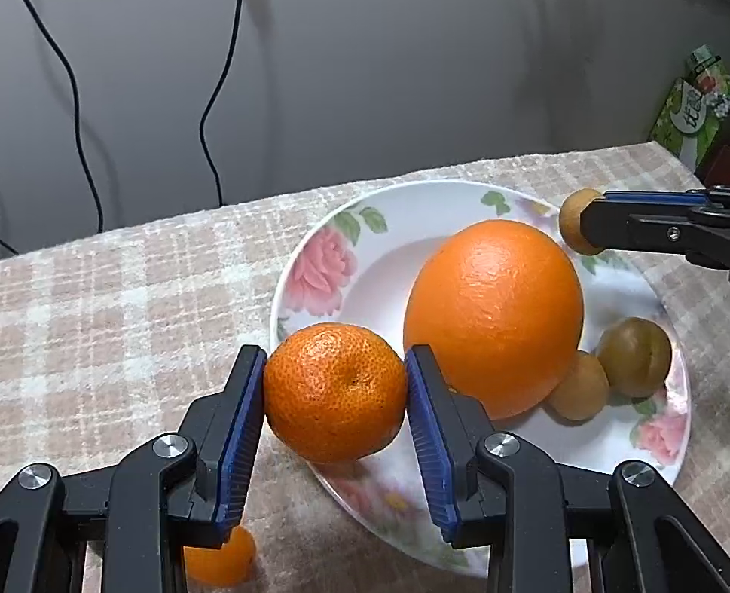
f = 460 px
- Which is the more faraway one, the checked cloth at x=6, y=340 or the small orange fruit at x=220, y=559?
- the checked cloth
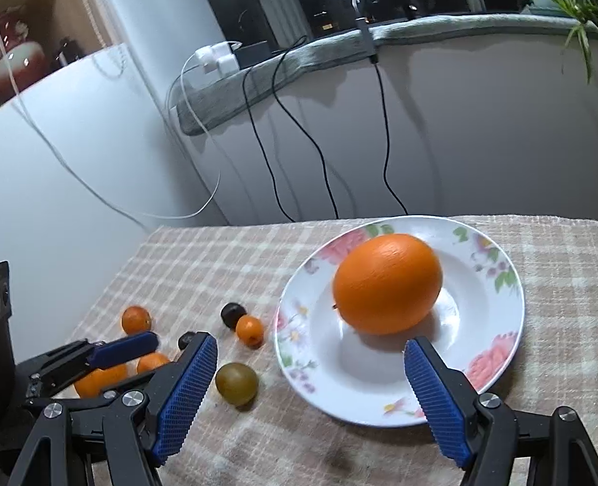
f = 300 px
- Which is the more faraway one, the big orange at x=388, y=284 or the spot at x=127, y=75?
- the spot at x=127, y=75
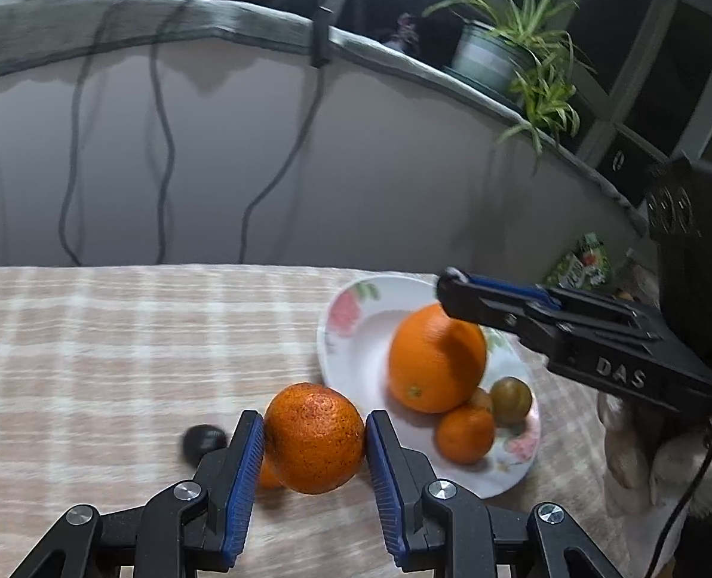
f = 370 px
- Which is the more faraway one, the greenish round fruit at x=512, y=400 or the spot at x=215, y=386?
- the greenish round fruit at x=512, y=400
